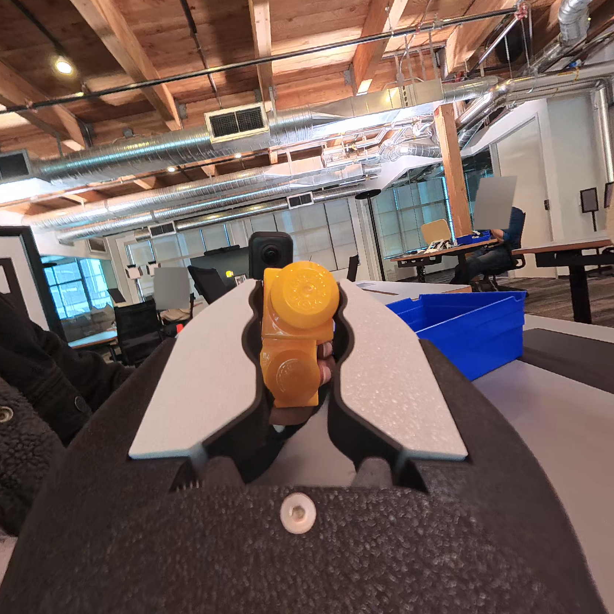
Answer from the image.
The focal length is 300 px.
Q1. How far away from the viewer does point column 590, row 287 sit? Reply in plain English.
A1. The depth is 3.73 m.

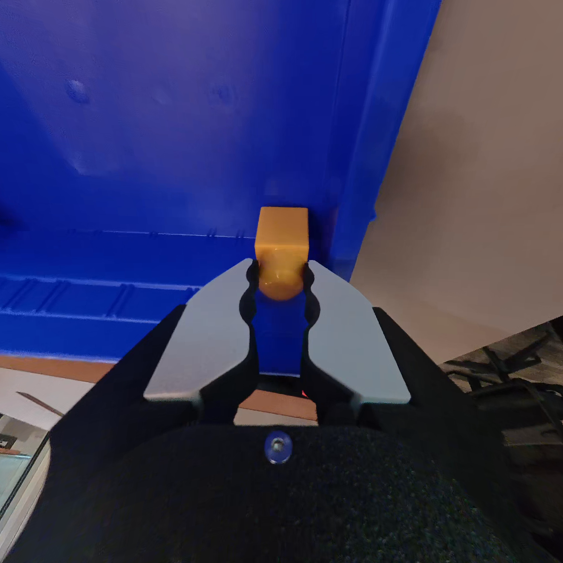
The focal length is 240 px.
Q2. How far away from the viewer does point column 441, row 484 sit? Reply in plain English.
A2. The depth is 0.04 m.

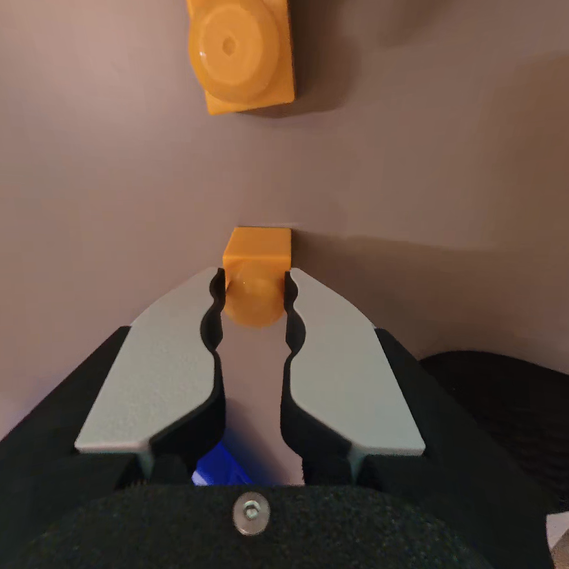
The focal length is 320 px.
Q3. How far away from the viewer does point column 533, row 165 sit? Reply in plain English.
A3. The depth is 0.16 m.

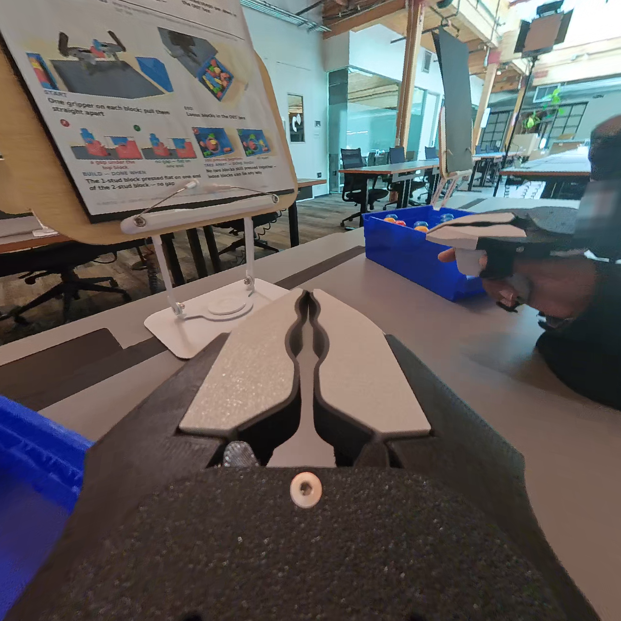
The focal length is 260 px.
Q4. How far away from the viewer does point column 18, row 166 sit? Reply in plain English.
A4. The depth is 0.24 m.

